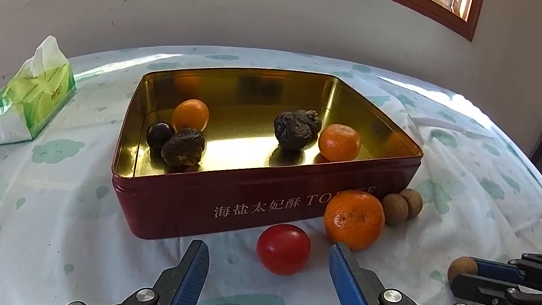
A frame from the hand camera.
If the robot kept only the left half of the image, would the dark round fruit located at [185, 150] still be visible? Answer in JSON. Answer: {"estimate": "yes"}
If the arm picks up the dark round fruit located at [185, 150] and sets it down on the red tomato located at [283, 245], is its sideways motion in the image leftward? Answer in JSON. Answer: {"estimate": "no"}
